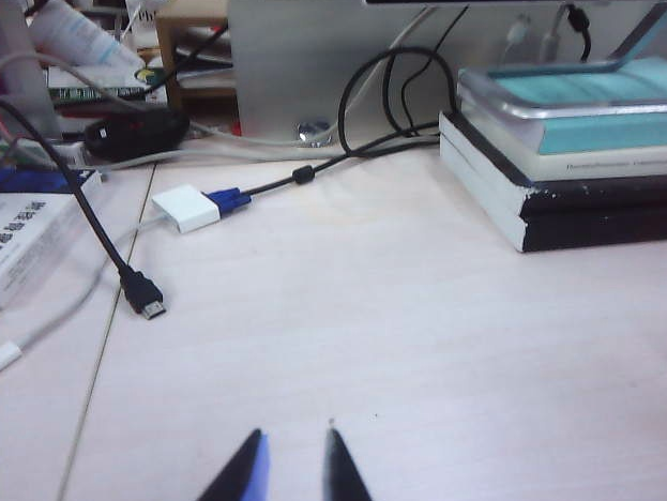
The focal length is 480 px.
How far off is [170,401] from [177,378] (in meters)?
0.017

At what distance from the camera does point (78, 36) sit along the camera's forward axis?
1.892ft

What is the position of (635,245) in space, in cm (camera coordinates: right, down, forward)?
(26.1, -0.4, 41.8)

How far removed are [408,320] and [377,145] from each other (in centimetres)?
29.4

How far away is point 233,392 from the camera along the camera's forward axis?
0.288 m

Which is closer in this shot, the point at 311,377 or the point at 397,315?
the point at 311,377

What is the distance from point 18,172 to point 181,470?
1.221 feet

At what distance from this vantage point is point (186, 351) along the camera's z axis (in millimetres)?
316

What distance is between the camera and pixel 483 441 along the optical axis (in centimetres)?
26.1

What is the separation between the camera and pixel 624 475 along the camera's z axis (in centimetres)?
24.5

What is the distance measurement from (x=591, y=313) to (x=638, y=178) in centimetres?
14.9

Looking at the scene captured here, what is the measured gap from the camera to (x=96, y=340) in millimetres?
323

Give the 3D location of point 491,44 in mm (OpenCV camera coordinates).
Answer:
(173, -225, 530)

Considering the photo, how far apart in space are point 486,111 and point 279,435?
35.5 centimetres

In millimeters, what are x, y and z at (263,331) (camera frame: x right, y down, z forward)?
(-47, 55, 331)

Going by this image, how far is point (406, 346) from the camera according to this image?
320mm

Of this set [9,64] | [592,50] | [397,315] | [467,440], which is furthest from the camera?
[592,50]

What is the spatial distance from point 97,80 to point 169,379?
0.419 m

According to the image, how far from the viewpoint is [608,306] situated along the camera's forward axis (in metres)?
0.353

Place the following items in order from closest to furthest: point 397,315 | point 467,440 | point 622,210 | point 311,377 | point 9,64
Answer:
point 467,440, point 311,377, point 397,315, point 622,210, point 9,64

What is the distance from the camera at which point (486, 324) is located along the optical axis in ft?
1.104

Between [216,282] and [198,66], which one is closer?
[216,282]

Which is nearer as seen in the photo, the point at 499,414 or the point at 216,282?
the point at 499,414
